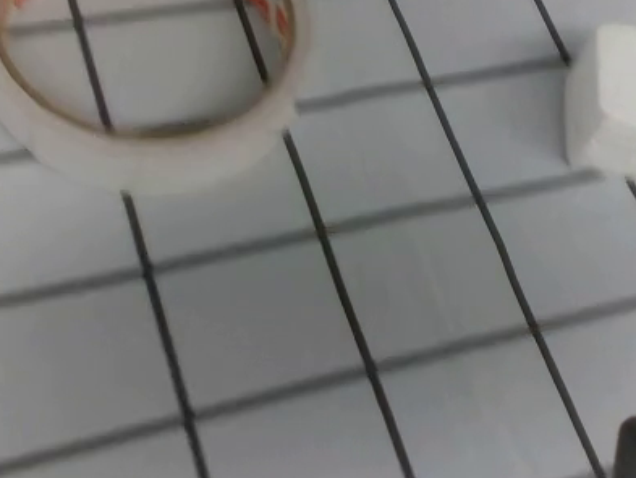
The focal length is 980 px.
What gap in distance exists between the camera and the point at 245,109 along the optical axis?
0.976 feet

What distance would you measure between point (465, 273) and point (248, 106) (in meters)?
0.082

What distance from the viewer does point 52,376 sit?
0.249 metres

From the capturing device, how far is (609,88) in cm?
28.7

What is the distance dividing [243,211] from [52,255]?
54mm

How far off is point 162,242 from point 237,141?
35mm

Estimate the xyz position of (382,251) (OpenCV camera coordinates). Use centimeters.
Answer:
(1.9, 0.4, 28.1)

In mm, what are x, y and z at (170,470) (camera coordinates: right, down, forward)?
(-36, 57, 242)

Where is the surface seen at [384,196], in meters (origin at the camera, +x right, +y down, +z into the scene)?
(0.020, -0.012, 0.290)

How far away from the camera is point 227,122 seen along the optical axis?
0.272 m

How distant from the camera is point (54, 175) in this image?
0.276m

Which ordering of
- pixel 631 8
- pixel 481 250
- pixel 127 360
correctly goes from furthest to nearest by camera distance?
pixel 631 8 → pixel 481 250 → pixel 127 360

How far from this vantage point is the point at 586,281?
288 millimetres

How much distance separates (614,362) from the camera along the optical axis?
0.277 meters

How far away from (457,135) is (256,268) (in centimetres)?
8.0

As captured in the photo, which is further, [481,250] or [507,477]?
[481,250]

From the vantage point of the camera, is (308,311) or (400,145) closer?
(308,311)

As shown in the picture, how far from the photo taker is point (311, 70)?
0.308 metres

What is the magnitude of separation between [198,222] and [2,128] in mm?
62

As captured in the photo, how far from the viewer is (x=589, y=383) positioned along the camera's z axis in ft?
0.894

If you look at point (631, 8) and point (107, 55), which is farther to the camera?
point (631, 8)

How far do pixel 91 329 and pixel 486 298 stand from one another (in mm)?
109

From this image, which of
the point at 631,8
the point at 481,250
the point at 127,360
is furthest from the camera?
the point at 631,8
